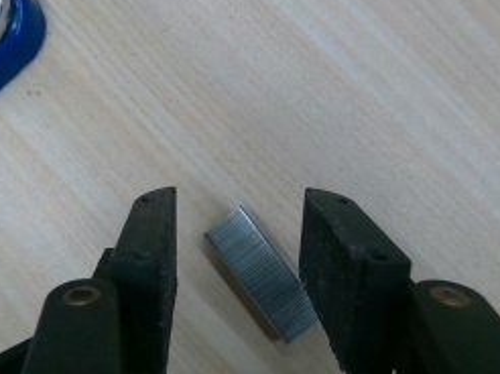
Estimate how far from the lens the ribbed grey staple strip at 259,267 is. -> 11.5 cm.
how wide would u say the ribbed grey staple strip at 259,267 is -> 1.3 cm.
